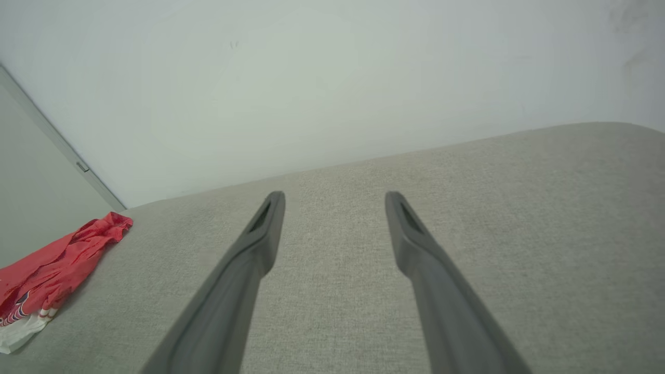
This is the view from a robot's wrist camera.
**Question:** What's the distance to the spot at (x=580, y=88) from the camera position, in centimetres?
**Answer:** Approximately 47.5 centimetres.

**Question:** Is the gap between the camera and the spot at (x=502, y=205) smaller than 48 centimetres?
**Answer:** yes

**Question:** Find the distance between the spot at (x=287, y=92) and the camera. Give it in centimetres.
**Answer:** 57.1 centimetres or so.

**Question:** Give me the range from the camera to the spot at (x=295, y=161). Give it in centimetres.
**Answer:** It's roughly 66.2 centimetres from the lens.

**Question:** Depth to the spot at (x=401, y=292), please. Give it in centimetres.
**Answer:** The spot at (x=401, y=292) sits about 21.7 centimetres away.

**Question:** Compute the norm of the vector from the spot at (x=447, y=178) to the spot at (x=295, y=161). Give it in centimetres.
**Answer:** ~41.5 centimetres

